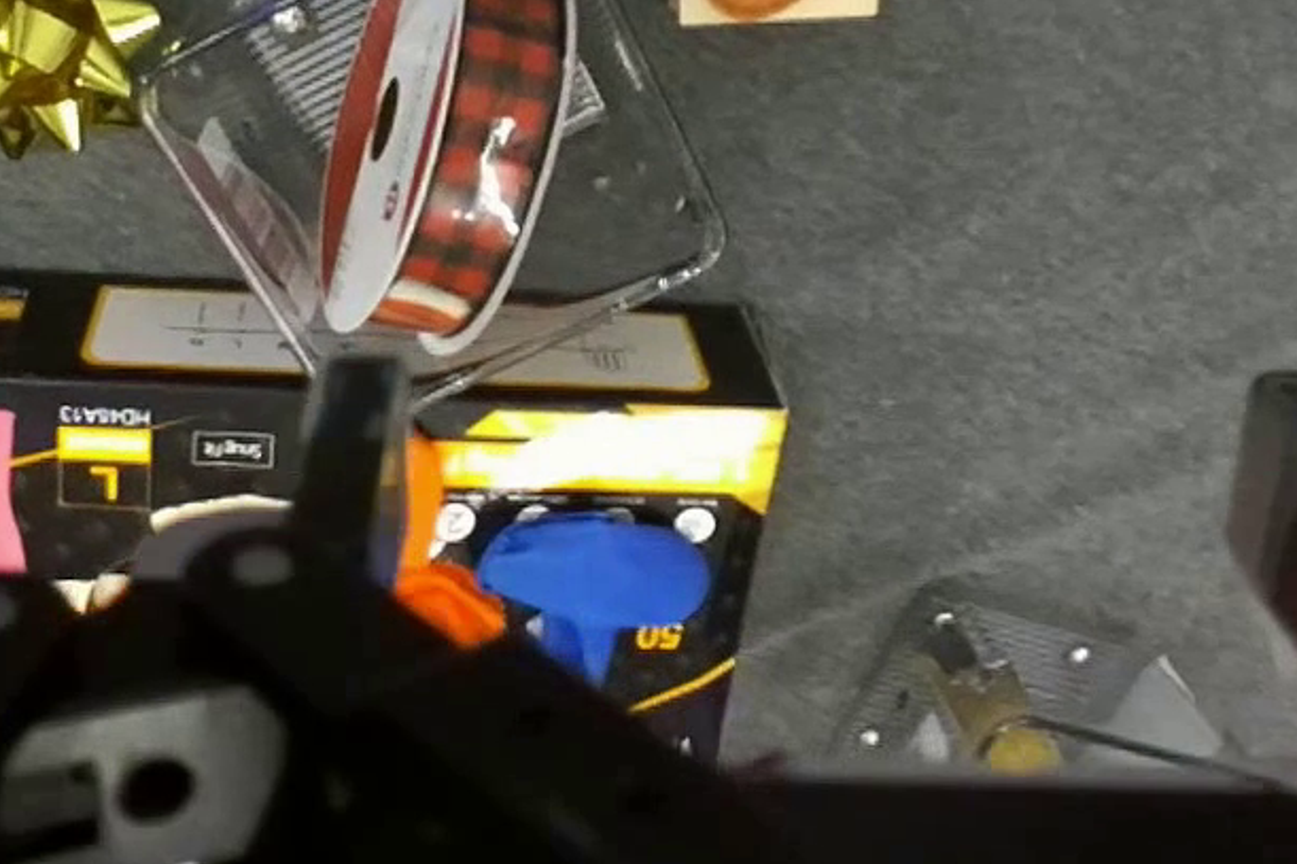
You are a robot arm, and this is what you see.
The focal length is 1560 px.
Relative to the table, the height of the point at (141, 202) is 0.00 m.
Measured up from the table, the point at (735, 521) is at 0.06 m.
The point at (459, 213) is 0.10 m above the table.
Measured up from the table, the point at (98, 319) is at 0.03 m.
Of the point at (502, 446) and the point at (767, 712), the point at (767, 712) is lower.
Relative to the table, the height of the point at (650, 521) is 0.06 m.
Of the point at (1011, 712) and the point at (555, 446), the point at (1011, 712) is lower.
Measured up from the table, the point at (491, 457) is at 0.06 m.
